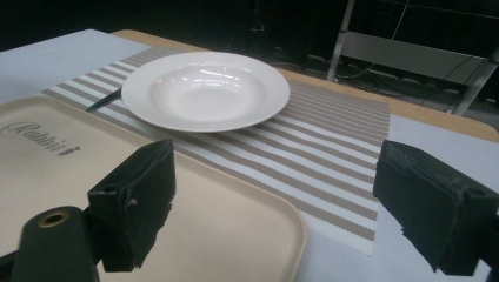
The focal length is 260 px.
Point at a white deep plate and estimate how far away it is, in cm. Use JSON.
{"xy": [198, 91], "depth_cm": 37.4}
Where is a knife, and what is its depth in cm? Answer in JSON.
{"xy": [114, 95], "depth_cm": 35.8}
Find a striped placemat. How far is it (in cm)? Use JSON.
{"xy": [305, 154], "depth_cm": 29.1}
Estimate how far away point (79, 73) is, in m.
0.41
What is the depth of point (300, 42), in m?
1.70
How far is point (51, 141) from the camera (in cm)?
27.8
